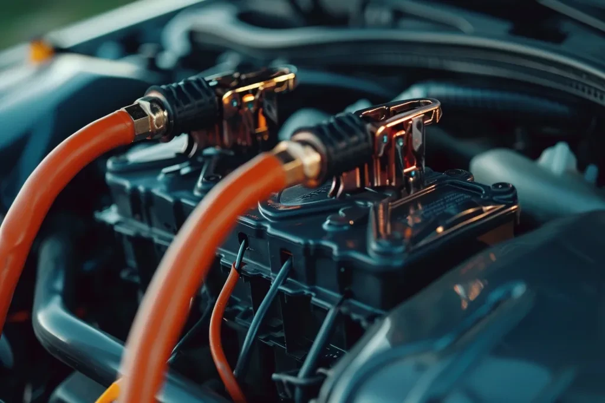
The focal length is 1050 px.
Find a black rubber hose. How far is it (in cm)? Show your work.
Pixel: (489, 100)
Edges: (395, 98), (575, 112)
Size in the image = √((575 − 395)² + (112 − 98)²) = 181 px
Physical size ≈ 20.8 cm
Depth = focal length × physical size / size in the image = 1050 × 20.8 / 181 = 120.7 cm
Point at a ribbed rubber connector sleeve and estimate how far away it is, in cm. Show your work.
Pixel: (339, 143)
Edges: (292, 136), (373, 147)
Size in the image = √((373 − 292)² + (147 − 136)²) = 82 px
Physical size ≈ 6.7 cm
Depth = focal length × physical size / size in the image = 1050 × 6.7 / 82 = 85.8 cm
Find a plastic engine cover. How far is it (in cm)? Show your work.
Pixel: (316, 228)
Edges: (101, 212), (506, 236)
Size in the image = √((506 − 101)² + (236 − 212)²) = 406 px
Physical size ≈ 36.0 cm
Depth = focal length × physical size / size in the image = 1050 × 36.0 / 406 = 93.1 cm
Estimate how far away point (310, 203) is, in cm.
94.7
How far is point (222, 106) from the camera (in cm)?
104.0
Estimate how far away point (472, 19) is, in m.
1.271
